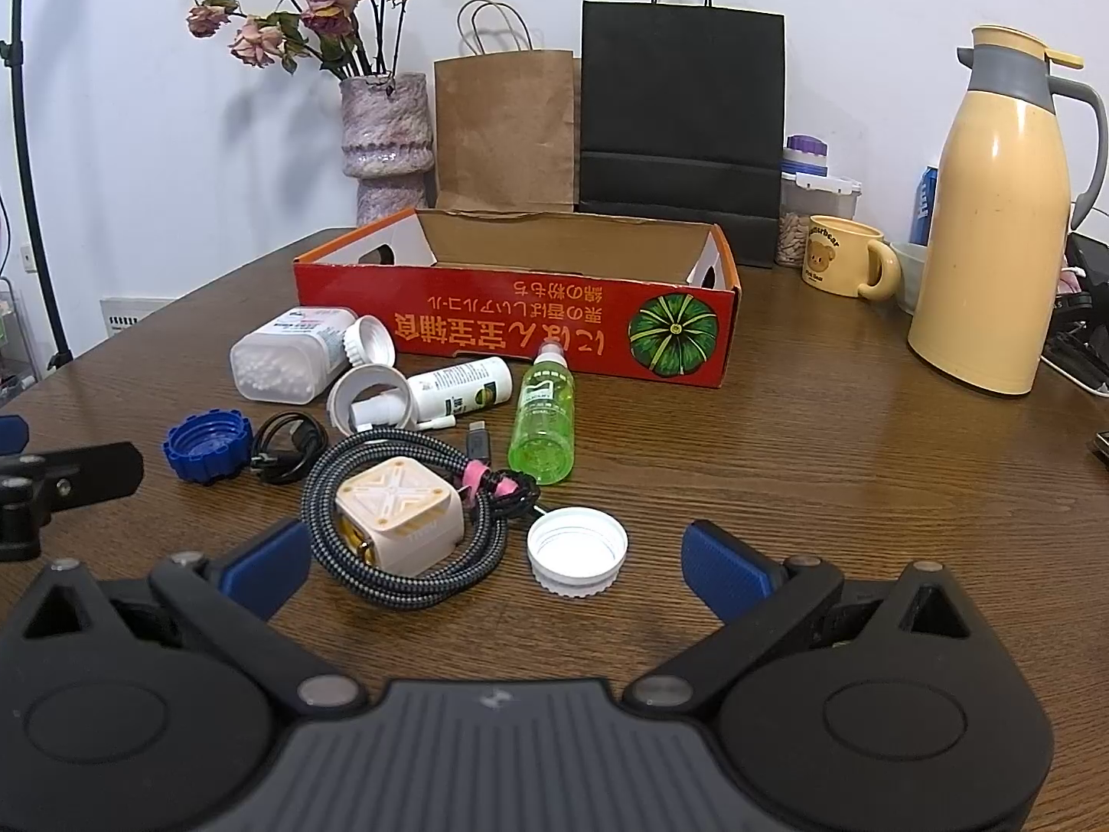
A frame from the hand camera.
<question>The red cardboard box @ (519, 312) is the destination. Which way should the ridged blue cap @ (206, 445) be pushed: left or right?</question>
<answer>right</answer>
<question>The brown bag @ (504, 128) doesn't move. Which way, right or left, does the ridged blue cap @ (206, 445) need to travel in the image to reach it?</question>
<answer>right</answer>
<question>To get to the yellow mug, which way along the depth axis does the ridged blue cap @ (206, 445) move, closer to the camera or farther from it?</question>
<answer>farther</answer>
